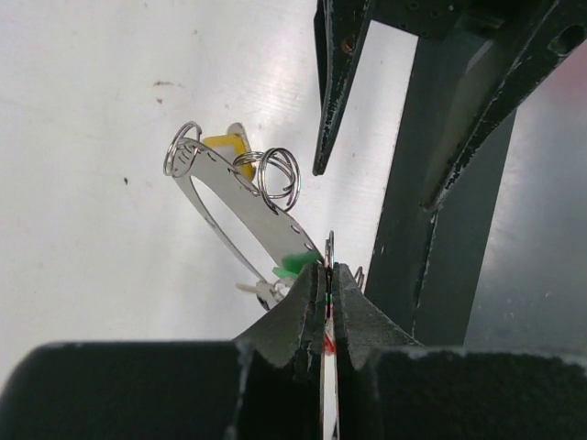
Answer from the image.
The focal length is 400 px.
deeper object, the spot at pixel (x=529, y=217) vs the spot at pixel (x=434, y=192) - the spot at pixel (x=529, y=217)
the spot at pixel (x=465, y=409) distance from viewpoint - 2.9 cm
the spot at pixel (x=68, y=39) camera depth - 37.1 cm
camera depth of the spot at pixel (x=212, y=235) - 39.4 cm
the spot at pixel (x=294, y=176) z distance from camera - 38.6 cm
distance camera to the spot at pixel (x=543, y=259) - 43.0 cm
